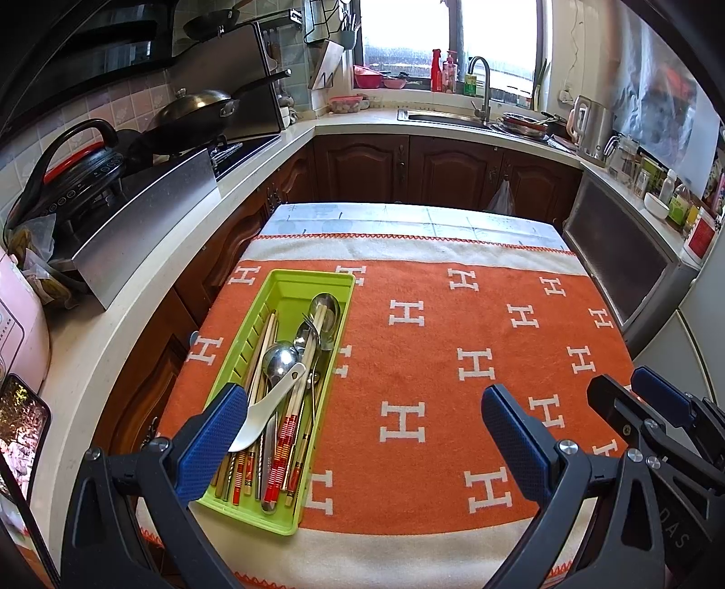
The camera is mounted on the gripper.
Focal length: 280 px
which farther point x=353, y=137 vs point x=229, y=150: Point x=353, y=137
point x=135, y=429 depth: 270mm
depth reading for point x=302, y=122: 956mm
